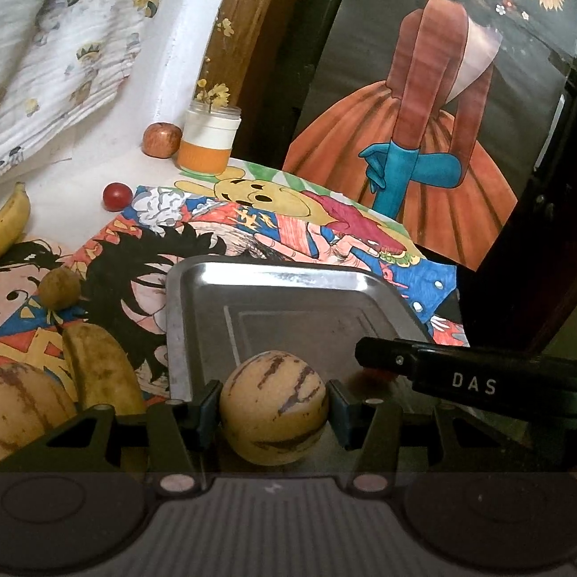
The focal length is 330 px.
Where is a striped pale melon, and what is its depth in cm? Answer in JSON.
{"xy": [274, 399], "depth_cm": 12.2}
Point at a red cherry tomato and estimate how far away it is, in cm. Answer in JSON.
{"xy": [116, 195], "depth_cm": 29.4}
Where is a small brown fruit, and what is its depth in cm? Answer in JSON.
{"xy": [60, 287], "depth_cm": 17.3}
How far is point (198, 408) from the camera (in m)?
0.109
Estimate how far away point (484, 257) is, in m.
0.772
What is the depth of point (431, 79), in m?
0.548
